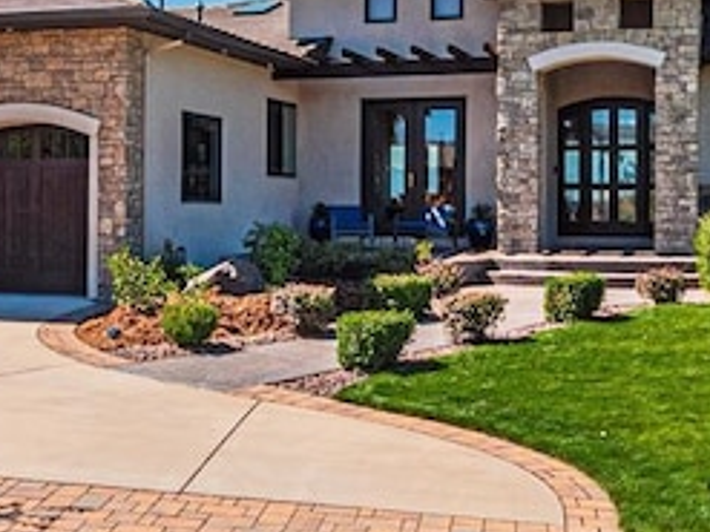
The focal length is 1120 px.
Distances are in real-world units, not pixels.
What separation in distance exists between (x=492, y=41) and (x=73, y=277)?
28.9 feet

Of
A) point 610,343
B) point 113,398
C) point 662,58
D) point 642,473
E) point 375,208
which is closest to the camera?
point 642,473

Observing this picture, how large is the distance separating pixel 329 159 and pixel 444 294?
257 inches

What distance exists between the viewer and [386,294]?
12.6 metres

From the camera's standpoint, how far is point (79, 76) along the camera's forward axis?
50.9 ft

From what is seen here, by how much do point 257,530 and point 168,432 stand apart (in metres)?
2.26

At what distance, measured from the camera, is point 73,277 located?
16.2 meters

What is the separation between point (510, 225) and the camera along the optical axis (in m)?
17.7

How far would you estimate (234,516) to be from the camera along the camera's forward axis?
617 centimetres

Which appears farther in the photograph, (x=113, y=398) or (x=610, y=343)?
(x=610, y=343)

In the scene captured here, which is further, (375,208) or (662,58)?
(375,208)

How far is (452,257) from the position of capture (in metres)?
17.9

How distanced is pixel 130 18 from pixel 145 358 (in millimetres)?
5468

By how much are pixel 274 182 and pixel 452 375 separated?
10600 millimetres

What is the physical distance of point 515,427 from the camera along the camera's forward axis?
8.36 meters

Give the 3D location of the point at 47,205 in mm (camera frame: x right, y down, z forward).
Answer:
(-4496, -890, 16174)

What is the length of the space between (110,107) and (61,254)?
7.82 feet

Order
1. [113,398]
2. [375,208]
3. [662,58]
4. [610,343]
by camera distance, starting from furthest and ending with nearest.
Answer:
[375,208], [662,58], [610,343], [113,398]

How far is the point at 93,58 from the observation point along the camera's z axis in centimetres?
1542

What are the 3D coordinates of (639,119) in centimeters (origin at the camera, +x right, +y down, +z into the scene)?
(492, -256, 1944)

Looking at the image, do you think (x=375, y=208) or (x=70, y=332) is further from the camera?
(x=375, y=208)

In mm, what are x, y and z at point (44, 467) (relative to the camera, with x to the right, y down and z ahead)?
(-1955, 1260, 7021)

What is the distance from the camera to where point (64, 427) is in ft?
26.6
